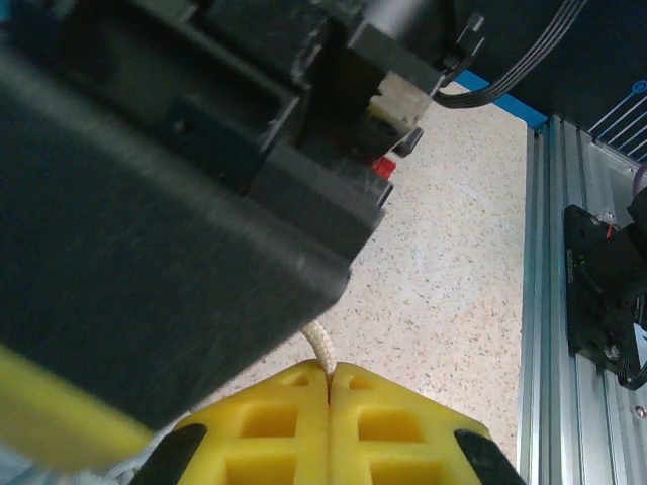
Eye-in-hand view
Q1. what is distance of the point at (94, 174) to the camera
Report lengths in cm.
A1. 4.9cm

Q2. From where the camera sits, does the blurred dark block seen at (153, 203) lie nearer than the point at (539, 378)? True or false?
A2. true

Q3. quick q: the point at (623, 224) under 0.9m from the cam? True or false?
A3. true

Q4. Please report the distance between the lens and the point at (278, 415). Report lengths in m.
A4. 0.072m

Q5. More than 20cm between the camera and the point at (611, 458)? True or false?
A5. true

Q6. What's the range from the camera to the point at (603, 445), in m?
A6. 0.310m

